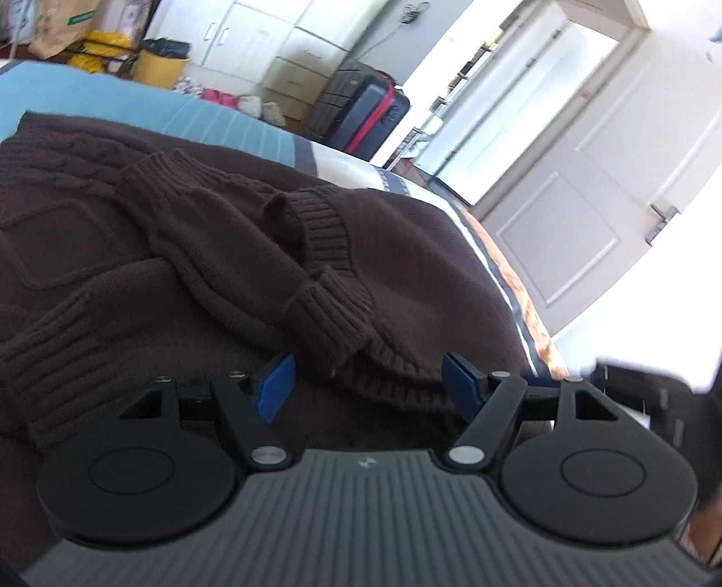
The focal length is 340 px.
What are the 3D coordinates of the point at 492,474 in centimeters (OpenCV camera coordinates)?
(2.5, 3.6, 5.5)

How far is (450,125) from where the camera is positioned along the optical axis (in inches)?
98.28

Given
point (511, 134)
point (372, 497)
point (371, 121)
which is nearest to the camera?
point (372, 497)

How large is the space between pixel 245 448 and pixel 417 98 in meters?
1.486

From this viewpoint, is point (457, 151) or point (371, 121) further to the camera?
point (457, 151)

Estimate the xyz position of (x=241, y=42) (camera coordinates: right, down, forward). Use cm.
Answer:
(-60.7, -122.4, 125.0)

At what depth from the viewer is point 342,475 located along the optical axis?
55 millimetres

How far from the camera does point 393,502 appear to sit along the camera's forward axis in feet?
0.163

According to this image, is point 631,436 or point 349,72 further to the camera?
point 349,72

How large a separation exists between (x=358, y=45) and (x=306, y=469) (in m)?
2.047

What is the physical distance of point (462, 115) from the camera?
95.83 inches

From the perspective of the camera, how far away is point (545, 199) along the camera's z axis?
5.576 ft

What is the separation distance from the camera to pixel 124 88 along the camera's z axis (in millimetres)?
284

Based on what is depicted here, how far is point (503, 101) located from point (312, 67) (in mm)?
1653

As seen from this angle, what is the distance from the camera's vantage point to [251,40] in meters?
1.266

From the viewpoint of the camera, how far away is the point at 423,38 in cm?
115.2

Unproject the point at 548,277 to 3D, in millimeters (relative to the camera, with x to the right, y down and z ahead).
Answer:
(982, -75, 1623)

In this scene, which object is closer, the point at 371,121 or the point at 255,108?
the point at 371,121

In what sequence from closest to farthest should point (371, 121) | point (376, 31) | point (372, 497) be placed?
point (372, 497) < point (371, 121) < point (376, 31)

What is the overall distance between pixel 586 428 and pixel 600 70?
8.052ft

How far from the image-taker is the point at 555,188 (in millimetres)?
1657

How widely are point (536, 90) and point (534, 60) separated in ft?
0.973

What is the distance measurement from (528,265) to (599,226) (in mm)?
468
